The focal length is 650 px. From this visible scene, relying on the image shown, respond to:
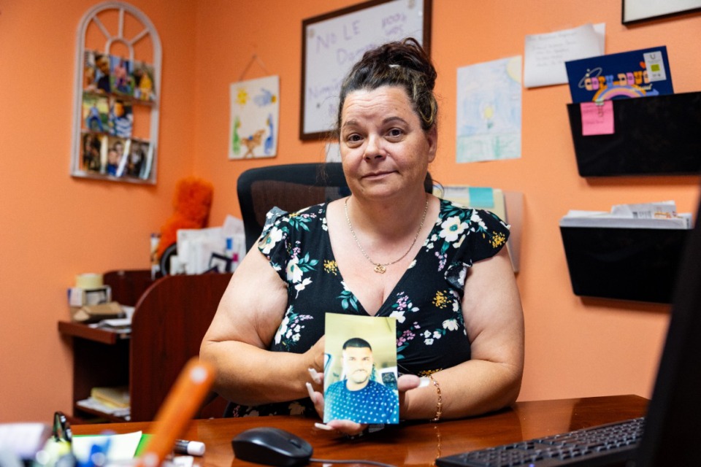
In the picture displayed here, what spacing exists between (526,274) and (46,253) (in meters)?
1.84

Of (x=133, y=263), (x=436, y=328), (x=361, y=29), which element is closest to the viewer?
(x=436, y=328)

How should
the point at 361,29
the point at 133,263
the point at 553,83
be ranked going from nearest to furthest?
the point at 553,83 → the point at 361,29 → the point at 133,263

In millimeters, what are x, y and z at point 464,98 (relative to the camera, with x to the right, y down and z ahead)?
(364, -434, 2100)

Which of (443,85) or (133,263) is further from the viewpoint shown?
(133,263)

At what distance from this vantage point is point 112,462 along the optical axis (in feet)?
1.80

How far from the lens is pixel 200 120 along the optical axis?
311 centimetres

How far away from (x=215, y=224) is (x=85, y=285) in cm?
64

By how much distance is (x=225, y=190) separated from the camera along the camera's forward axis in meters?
2.96

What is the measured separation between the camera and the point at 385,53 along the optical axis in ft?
4.47

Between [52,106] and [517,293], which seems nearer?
[517,293]

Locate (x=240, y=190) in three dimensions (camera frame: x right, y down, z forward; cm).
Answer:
(-27, -11, 162)

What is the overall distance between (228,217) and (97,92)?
0.74m

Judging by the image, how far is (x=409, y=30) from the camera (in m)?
2.26

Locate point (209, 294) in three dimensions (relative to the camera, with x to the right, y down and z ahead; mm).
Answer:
(-507, 220, 2361)

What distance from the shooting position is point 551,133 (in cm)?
188

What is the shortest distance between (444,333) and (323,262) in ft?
0.90

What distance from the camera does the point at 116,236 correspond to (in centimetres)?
281

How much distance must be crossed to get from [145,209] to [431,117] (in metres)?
1.89

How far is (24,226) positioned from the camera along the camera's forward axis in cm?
252

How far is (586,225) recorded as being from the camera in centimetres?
169

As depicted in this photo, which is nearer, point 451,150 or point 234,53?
point 451,150

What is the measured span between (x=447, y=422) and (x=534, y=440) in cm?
26
